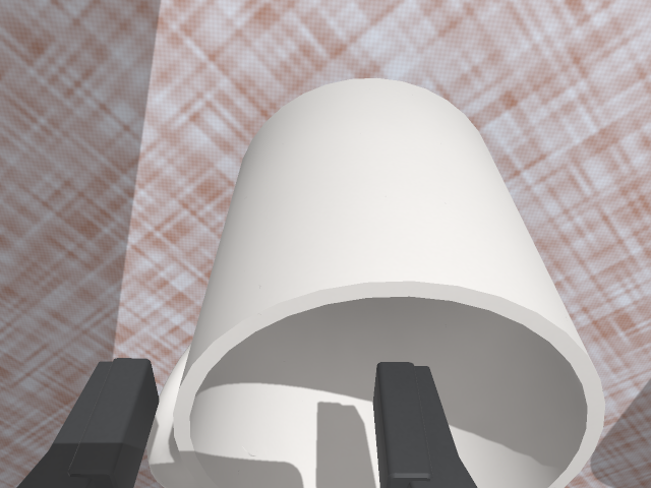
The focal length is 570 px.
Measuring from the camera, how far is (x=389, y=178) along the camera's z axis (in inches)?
4.26

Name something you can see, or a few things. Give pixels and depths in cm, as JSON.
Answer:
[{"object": "mug", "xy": [361, 232], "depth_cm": 9.4}]

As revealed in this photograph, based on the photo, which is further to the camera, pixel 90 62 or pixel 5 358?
pixel 5 358

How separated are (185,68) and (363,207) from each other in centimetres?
7.9

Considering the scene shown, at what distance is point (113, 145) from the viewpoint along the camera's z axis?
16.5 centimetres

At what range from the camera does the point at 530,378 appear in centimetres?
13.0

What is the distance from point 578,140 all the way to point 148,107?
12.2cm

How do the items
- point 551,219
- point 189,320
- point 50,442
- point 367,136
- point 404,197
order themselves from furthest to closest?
1. point 50,442
2. point 189,320
3. point 551,219
4. point 367,136
5. point 404,197

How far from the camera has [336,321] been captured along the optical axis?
184 mm

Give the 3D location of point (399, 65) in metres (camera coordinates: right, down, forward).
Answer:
(0.019, -0.047, 0.150)

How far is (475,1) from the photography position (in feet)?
0.462

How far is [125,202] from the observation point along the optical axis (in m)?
0.176

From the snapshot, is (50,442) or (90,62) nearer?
(90,62)

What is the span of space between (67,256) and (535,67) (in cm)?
15.5

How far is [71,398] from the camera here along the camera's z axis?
0.759 ft

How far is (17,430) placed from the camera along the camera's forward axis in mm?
244

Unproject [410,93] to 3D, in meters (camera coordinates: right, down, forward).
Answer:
(0.022, -0.039, 0.147)

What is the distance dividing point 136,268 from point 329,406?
82mm
